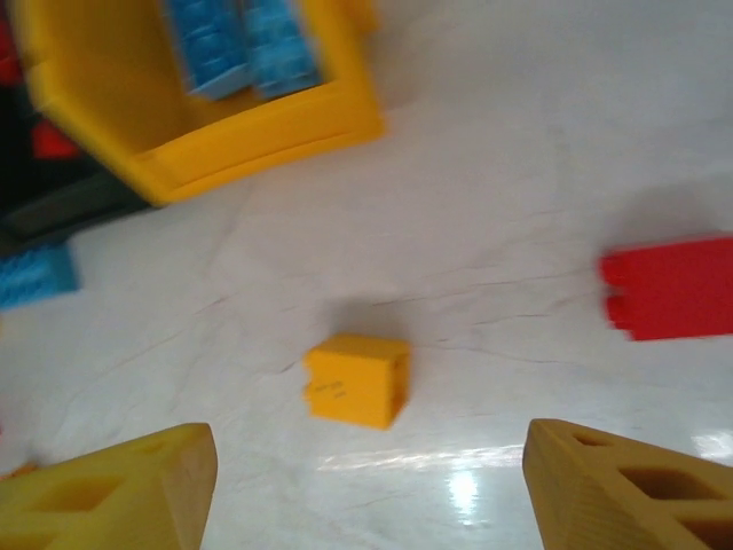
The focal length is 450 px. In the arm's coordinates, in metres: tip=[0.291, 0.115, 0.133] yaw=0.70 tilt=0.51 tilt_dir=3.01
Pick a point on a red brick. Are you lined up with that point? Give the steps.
Red brick: pixel (671, 287)
Where the gripper would land: (460, 330)
Offset right in the image: about 0.076 m
Offset up in the image: about 0.025 m
Image right, in the arm's axes = (cos(yaw), sin(yaw)) = (cos(0.70), sin(0.70)) = (0.765, 0.644)
Image up, in the arm's axes = (-sin(yaw), cos(yaw)) = (-0.644, 0.765)
Move = offset right * image right + offset up * image up = 0.076 * (0.765, 0.644) + 0.025 * (-0.644, 0.765) = (0.042, 0.068) m
Goal = tip + move = (0.291, 0.115) + (0.042, 0.068) = (0.333, 0.183) m
Length of the move = sqrt(0.042^2 + 0.068^2) = 0.080 m
Lined up (within 0.02 m)? 0.080 >= 0.02, so no
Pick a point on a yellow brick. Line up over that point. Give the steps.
Yellow brick: pixel (355, 379)
Where the gripper would land: (460, 330)
Offset right in the image: about -0.039 m
Offset up in the image: about -0.018 m
Image right, in the arm's axes = (cos(yaw), sin(yaw)) = (cos(0.70), sin(0.70)) = (0.765, 0.644)
Image up, in the arm's axes = (-sin(yaw), cos(yaw)) = (-0.644, 0.765)
Move = offset right * image right + offset up * image up = -0.039 * (0.765, 0.644) + (-0.018) * (-0.644, 0.765) = (-0.018, -0.039) m
Goal = tip + move = (0.291, 0.115) + (-0.018, -0.039) = (0.273, 0.076) m
Length of the move = sqrt((-0.018)^2 + (-0.039)^2) = 0.043 m
Lined up before the move (within 0.02 m)? 0.043 >= 0.02, so no
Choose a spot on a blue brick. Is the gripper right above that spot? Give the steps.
Blue brick: pixel (36, 275)
Where the gripper would land: (460, 330)
Offset right in the image: about -0.261 m
Offset up in the image: about 0.021 m
Image right, in the arm's axes = (cos(yaw), sin(yaw)) = (cos(0.70), sin(0.70)) = (0.765, 0.644)
Image up, in the arm's axes = (-sin(yaw), cos(yaw)) = (-0.644, 0.765)
Move = offset right * image right + offset up * image up = -0.261 * (0.765, 0.644) + 0.021 * (-0.644, 0.765) = (-0.213, -0.152) m
Goal = tip + move = (0.291, 0.115) + (-0.213, -0.152) = (0.078, -0.037) m
Length of the move = sqrt((-0.213)^2 + (-0.152)^2) = 0.262 m
Lined up (within 0.02 m)? 0.262 >= 0.02, so no
